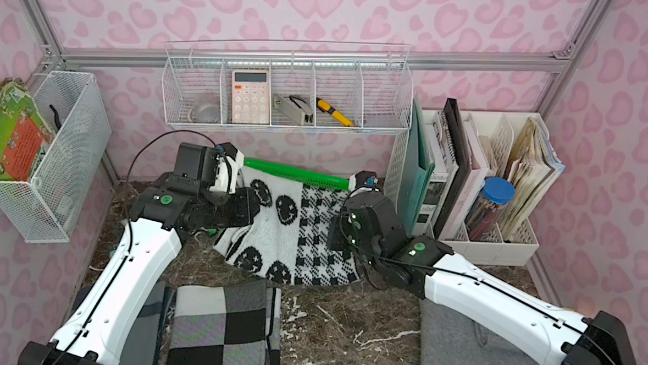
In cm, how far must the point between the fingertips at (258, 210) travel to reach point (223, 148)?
14.4
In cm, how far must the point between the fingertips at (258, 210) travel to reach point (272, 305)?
27.0
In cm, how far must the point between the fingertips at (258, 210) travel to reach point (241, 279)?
27.8
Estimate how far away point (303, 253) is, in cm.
84.5
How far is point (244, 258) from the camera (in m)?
0.779
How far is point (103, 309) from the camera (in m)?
0.454
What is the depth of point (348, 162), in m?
1.227
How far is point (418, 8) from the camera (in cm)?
90.5
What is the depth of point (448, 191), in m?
0.909
